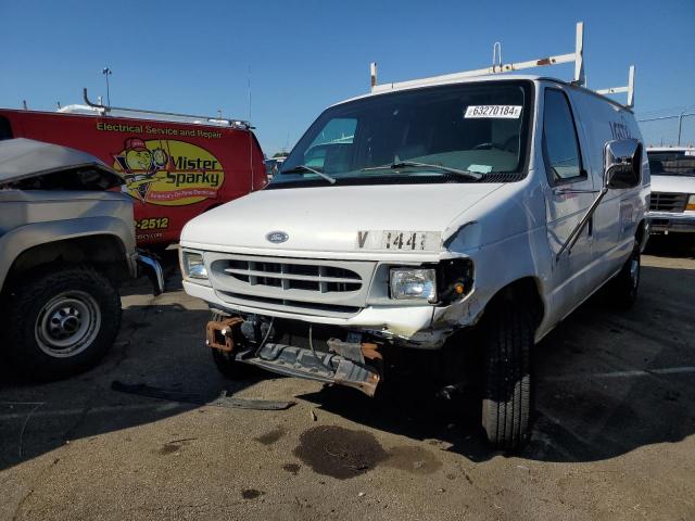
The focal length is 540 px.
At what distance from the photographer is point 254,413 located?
3574mm

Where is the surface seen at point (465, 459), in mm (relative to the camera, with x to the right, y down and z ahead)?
(652, 1103, 2986)

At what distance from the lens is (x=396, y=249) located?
8.18 ft

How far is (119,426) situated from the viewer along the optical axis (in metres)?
3.43

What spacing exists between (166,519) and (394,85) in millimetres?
3856

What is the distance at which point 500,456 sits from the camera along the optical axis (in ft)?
9.91

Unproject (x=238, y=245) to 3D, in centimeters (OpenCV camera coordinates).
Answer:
(-61, -8, 302)

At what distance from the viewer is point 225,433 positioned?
3.30m

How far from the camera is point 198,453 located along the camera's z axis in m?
3.09

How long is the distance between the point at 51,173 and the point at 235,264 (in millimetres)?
1972

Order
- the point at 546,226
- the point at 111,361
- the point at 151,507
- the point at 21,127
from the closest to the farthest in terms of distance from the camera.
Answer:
the point at 151,507 → the point at 546,226 → the point at 111,361 → the point at 21,127

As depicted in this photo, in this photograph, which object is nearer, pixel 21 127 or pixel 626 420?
pixel 626 420

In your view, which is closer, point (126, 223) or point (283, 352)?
point (283, 352)

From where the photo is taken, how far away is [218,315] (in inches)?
133

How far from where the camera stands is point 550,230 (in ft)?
10.7

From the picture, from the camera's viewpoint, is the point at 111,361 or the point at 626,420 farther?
the point at 111,361

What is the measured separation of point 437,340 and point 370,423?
1.14 metres

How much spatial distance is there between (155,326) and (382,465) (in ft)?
11.4

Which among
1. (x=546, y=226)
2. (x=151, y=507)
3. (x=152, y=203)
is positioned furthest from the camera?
(x=152, y=203)

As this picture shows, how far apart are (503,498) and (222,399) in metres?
1.99

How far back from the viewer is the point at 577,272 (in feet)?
12.6

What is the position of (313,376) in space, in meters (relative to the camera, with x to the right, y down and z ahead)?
(-0.18, 0.61, 2.85)

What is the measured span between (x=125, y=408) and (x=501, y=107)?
3202 mm
